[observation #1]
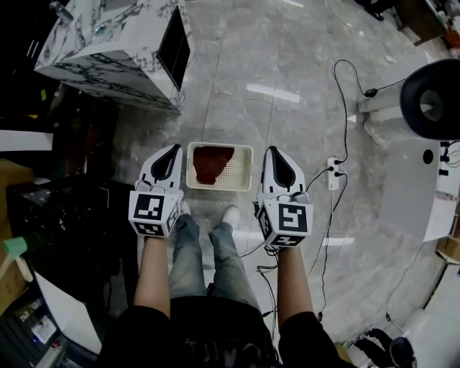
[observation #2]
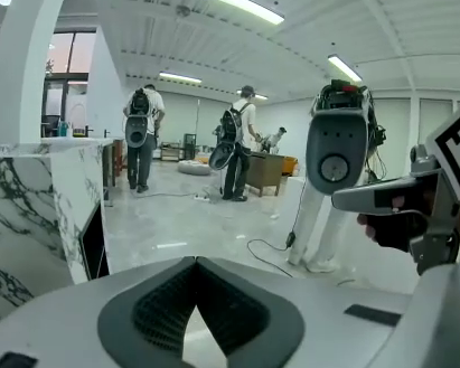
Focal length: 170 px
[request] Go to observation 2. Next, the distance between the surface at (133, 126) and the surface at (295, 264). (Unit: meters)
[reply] 2.30
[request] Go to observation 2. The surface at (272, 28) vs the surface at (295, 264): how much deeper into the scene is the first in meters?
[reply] 0.95
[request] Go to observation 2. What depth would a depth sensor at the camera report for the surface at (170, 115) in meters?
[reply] 5.01
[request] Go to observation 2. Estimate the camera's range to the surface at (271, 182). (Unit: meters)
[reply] 3.10
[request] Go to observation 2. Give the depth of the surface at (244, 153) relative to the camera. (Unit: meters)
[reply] 2.53
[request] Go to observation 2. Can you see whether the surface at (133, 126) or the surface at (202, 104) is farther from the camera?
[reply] surface at (202, 104)
